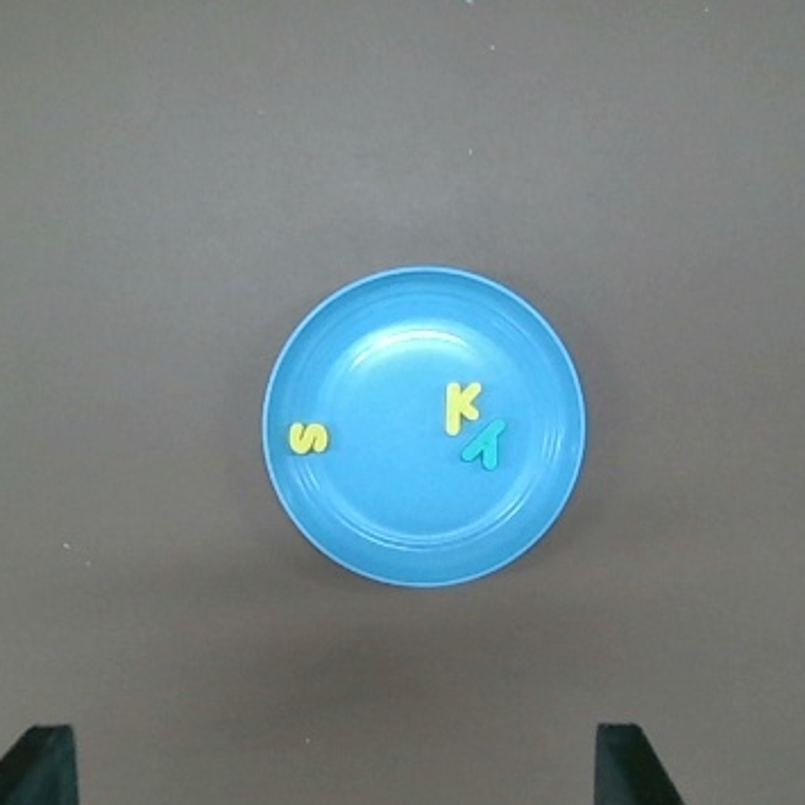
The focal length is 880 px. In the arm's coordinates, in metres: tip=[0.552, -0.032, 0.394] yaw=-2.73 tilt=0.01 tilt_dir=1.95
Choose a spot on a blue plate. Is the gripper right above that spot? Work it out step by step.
Blue plate: pixel (425, 400)
Spot straight below the gripper: (379, 446)
Gap right in the image ≈ 0.029 m
Gap up in the image ≈ 0.029 m
Image right, in the arm's axes = (cos(yaw), sin(yaw)) = (cos(-2.73), sin(-2.73)) = (-0.916, -0.400)
Image up, in the arm's axes = (-sin(yaw), cos(yaw)) = (0.400, -0.916)
Move = gap right × image right + gap up × image up = 0.029 × (-0.916, -0.400) + 0.029 × (0.400, -0.916) = (-0.015, -0.038) m
Goal = tip + move = (0.552, -0.032) + (-0.015, -0.038) = (0.537, -0.070) m
Distance to move = √((-0.015)² + (-0.038)²) = 0.041 m
Lined up (within 0.02 m)? 0.041 ≥ 0.02, so no
